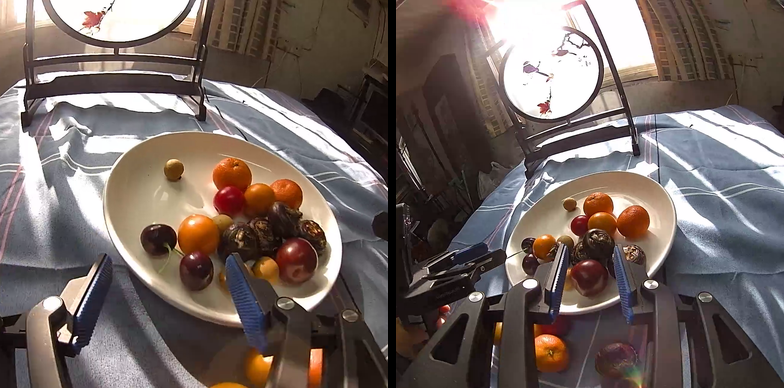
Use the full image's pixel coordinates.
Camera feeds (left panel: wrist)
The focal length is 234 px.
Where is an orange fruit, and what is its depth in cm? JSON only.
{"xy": [198, 233], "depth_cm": 18.1}
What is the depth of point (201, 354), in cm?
14.1
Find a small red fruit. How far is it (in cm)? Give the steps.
Pixel: (228, 200)
Edge pixels: (214, 196), (244, 205)
Apparent size = sqrt((244 - 214)^2 + (205 - 196)^2) = 31 px
Real size ≈ 3.2 cm
Distance = focal length * real size / apparent size = 234 * 3.2 / 31 = 24.2 cm
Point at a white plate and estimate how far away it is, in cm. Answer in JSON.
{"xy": [133, 163], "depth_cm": 24.8}
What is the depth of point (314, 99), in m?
1.091
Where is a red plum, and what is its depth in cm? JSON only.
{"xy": [296, 260], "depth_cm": 16.9}
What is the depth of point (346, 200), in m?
0.312
